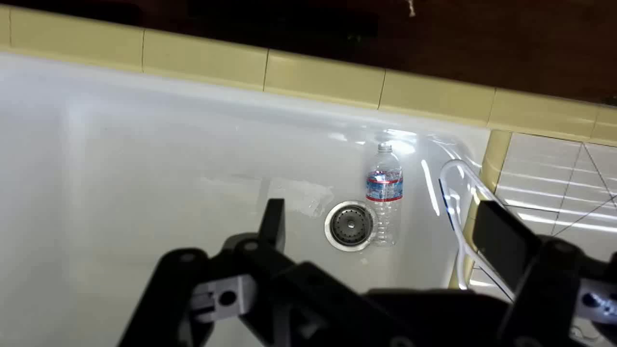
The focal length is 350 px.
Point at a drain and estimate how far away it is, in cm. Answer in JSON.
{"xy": [350, 217], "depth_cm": 73.2}
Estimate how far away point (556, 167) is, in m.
0.52
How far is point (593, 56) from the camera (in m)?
1.37
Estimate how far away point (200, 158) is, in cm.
67.4
